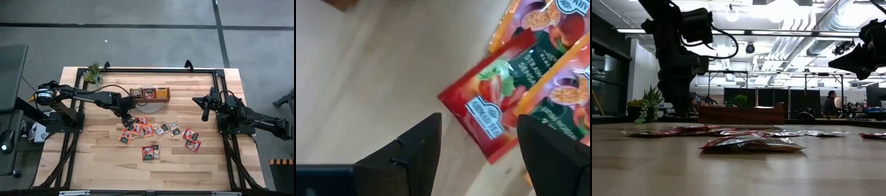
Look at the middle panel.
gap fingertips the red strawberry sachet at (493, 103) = 3.6 cm
